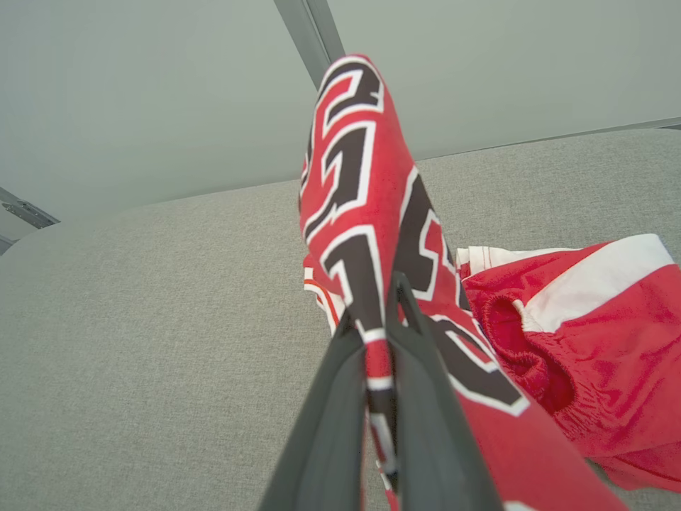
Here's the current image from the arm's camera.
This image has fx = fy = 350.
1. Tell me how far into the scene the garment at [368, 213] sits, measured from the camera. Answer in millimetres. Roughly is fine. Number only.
89
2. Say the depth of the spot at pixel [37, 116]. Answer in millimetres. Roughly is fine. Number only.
730
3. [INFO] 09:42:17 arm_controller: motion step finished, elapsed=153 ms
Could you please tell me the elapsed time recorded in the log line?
153 ms
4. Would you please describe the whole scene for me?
A dark gripper is holding up a red piece of fabric with black and white lettering-like patterns above a grey, textured surface. Another red and white piece of fabric lies crumpled on the right. Pale panels with a grey metal strip between them stand behind the surface.
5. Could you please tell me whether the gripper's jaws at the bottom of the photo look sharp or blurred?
The gripper's jaws look blurred.
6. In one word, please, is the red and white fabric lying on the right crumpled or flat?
Crumpled
